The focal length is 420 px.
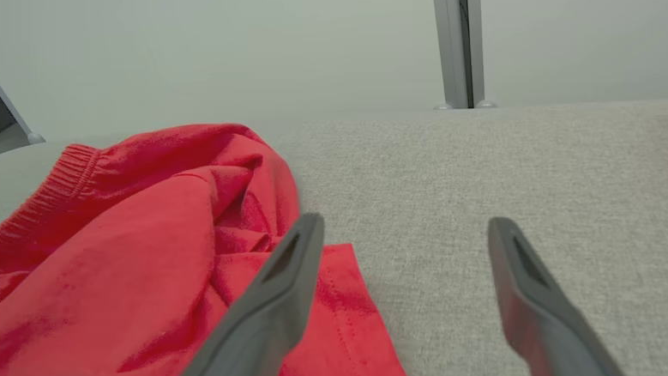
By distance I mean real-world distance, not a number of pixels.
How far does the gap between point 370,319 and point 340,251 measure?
0.04 metres

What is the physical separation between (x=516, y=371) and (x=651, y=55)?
588 millimetres

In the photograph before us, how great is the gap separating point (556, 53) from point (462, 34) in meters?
0.14

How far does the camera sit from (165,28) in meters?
0.80

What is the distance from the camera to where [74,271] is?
0.680 ft

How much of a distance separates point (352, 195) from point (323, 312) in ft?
0.39

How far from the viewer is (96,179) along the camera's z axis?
0.29 meters

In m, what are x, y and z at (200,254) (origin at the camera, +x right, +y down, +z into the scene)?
(-0.057, 0.029, 0.194)

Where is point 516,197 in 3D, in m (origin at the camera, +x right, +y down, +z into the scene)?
(0.109, 0.005, 0.236)

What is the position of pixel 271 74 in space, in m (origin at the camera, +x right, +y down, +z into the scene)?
(-0.105, -0.199, 0.770)

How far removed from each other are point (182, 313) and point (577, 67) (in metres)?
0.62

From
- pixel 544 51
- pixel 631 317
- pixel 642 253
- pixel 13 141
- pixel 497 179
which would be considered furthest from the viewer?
pixel 13 141

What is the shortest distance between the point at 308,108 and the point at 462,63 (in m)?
0.28

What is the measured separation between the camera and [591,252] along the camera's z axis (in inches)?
7.33

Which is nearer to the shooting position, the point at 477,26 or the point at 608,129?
the point at 608,129

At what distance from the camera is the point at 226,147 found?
296 mm

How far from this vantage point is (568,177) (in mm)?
241

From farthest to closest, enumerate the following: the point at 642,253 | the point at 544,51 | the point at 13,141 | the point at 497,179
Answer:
the point at 13,141 > the point at 544,51 > the point at 497,179 > the point at 642,253

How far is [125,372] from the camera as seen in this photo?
16.3 cm

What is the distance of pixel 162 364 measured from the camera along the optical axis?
168 mm

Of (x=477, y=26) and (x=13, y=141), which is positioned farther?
(x=13, y=141)

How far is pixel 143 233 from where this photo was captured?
207mm

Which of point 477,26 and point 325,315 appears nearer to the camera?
point 325,315
